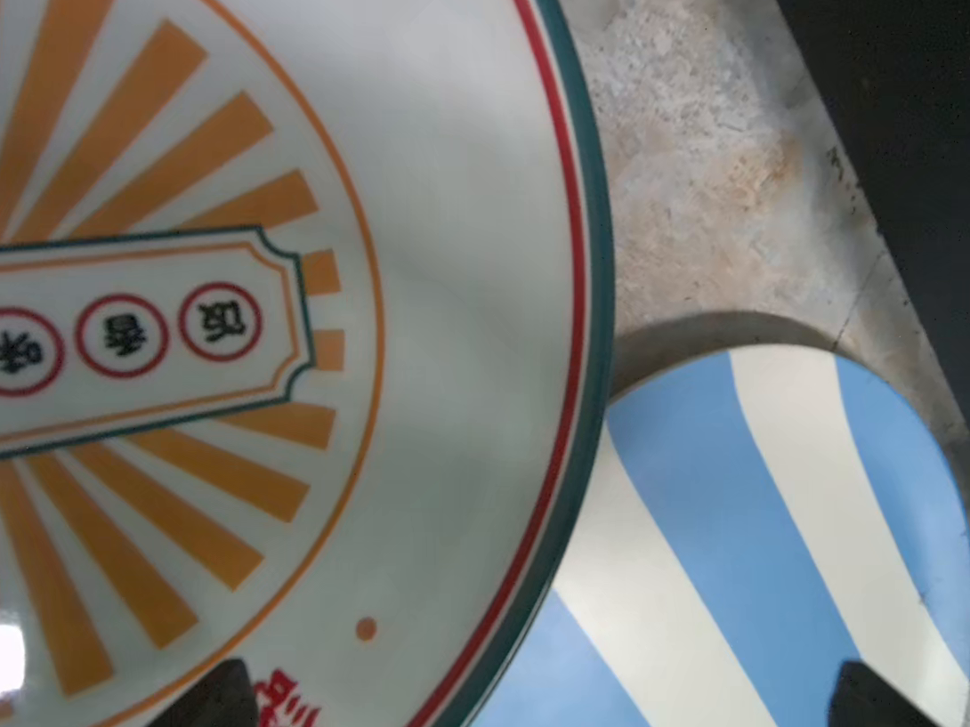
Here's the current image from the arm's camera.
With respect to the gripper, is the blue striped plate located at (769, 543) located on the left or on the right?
Right
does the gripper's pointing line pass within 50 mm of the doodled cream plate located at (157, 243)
No
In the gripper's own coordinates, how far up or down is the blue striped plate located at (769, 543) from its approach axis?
33 mm down
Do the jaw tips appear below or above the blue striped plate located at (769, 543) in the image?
Below
